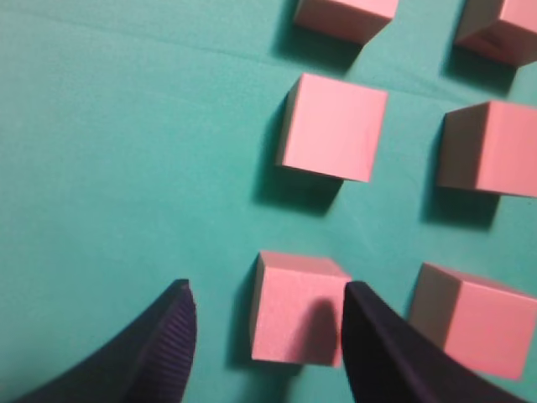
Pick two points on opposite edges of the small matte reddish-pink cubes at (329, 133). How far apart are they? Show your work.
Real size ≈ 3.1 cm
Edge pixels: (321, 174), (341, 81)
Size in pixels = √((341 - 321)² + (174 - 81)²) = 95 px
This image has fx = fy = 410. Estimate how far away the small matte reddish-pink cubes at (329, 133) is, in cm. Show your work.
Distance = focal length · real size / size in pixels = 410 · 3.1 / 95 = 13.4 cm
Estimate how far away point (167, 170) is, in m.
0.160
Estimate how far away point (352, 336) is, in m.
0.107
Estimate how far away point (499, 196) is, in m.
0.171
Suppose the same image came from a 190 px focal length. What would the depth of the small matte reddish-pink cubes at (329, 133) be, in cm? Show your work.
Distance = focal length · real size / size in pixels = 190 · 3.1 / 95 = 6.2 cm
